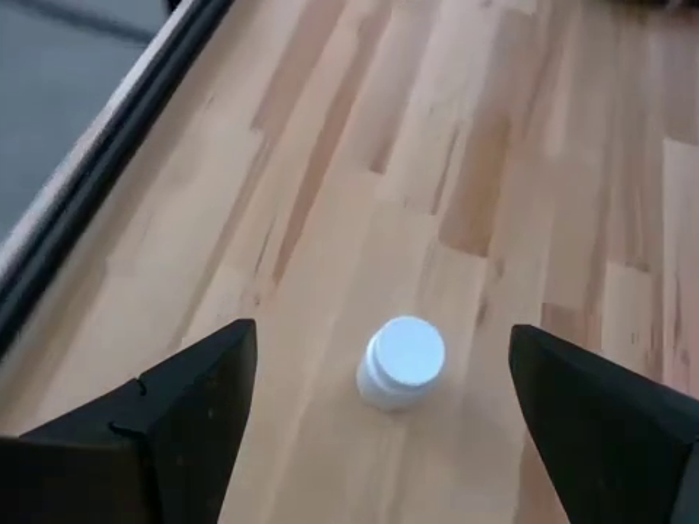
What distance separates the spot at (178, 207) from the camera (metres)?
0.337m

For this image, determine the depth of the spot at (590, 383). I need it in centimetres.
8.1cm

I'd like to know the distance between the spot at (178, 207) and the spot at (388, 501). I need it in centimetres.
23.8cm

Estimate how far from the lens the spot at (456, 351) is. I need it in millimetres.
310mm

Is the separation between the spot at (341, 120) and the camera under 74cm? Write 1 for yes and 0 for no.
1

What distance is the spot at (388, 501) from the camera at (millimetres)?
268mm

